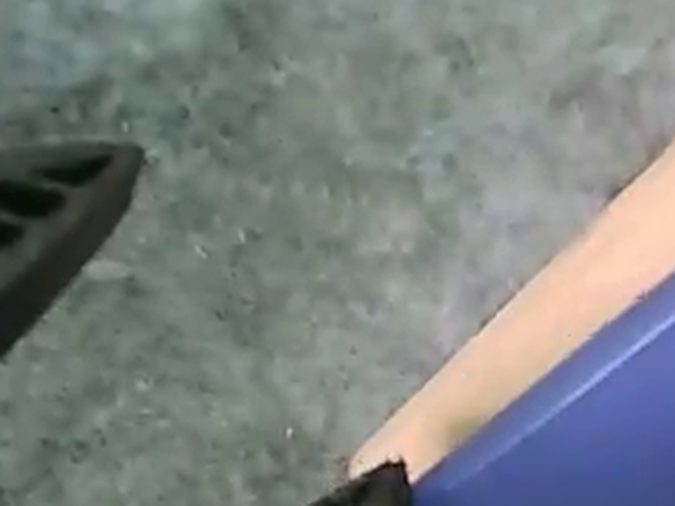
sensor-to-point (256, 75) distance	13 centimeters.
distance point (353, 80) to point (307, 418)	5 centimeters.
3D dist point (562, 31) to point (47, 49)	6 centimeters.
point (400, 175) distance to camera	13 centimeters.
